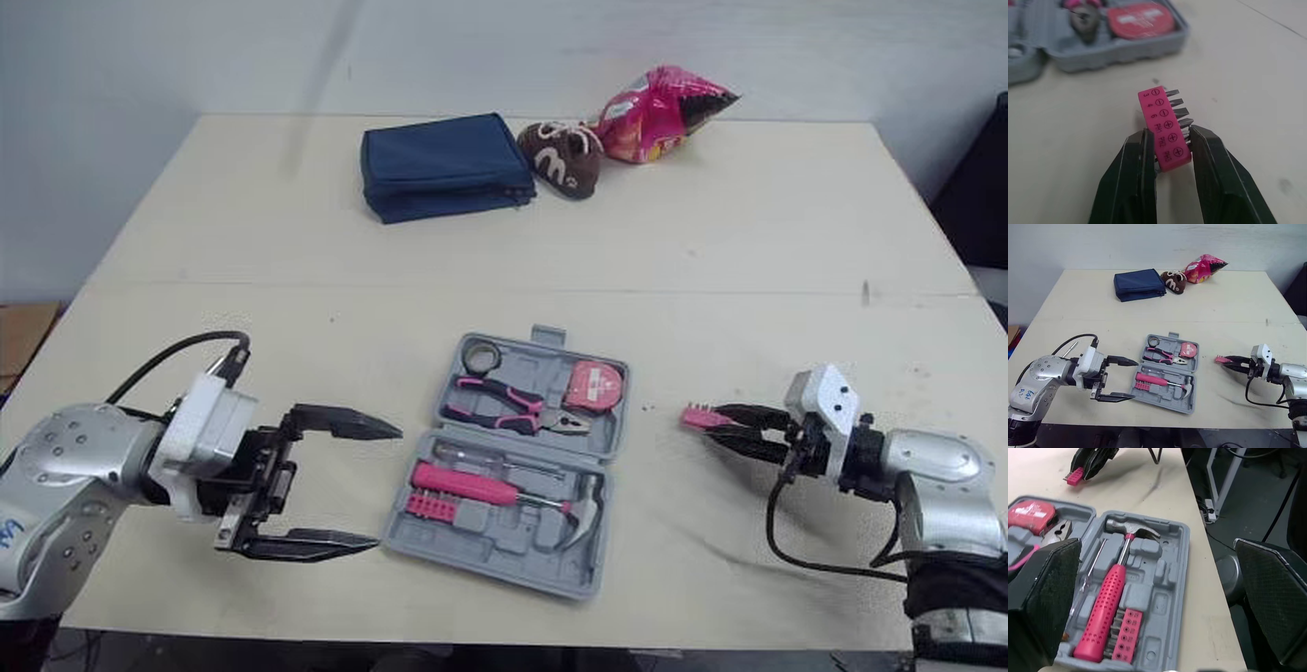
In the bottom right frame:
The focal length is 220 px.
What depth would a depth sensor at the camera report for the hammer located at (1115, 577) (centimetres)? Answer: 21.5 cm
does the camera sit more than 60 cm from the surface at (1215, 517) Answer: Yes
Find the real distance, not the image one, between the surface at (1274, 568) and the hammer located at (1115, 577). Answer in centimetres. Answer: 16.5 cm
Say the depth of the surface at (1091, 592). Answer in centimetres. Answer: 21.3 cm
what depth is the surface at (1210, 595) at
Answer in centimetres. Answer: 24.0 cm
distance camera the surface at (1177, 469)
Answer in centimetres. Answer: 44.9 cm
At what distance from the camera does the surface at (1274, 568) appear (centimetres)? Answer: 7.3 cm
Let me know the depth of the surface at (1018, 501). Answer in centimetres. Answer: 28.4 cm
